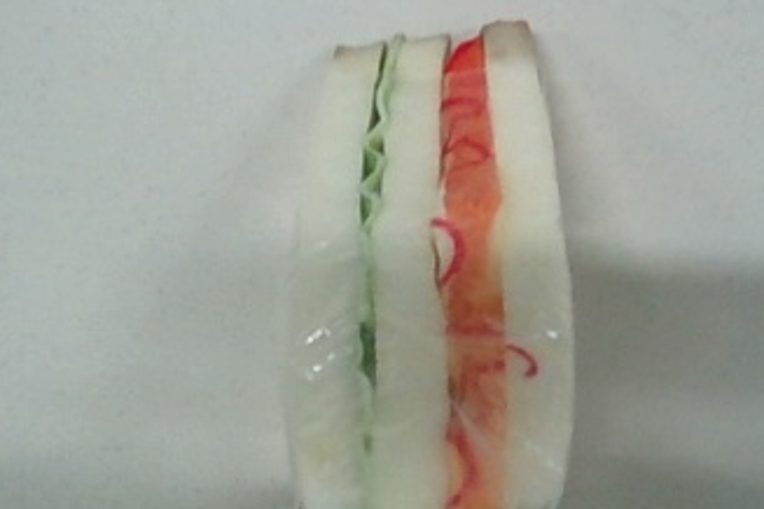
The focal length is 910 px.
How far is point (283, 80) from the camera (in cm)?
21.1
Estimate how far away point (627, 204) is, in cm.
21.7
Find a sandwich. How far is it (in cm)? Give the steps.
Location: (431, 393)
Edges: (288, 417), (573, 417)
Size in the image = 573 - 288 = 285 px
Actual size: about 4.7 cm
Distance from the camera = focal length * actual size / size in the image = 910 * 4.7 / 285 = 15.0 cm
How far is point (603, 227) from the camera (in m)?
0.22
